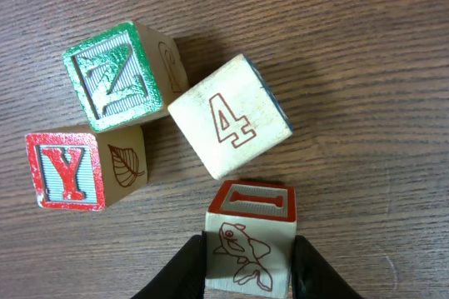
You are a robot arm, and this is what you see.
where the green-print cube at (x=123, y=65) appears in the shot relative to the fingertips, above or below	Above
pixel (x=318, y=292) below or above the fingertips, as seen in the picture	Below
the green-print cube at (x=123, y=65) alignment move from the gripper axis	Left: 4.1 cm / up: 6.0 cm
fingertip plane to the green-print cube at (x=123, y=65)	1.9 cm
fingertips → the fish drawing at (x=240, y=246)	0.7 cm
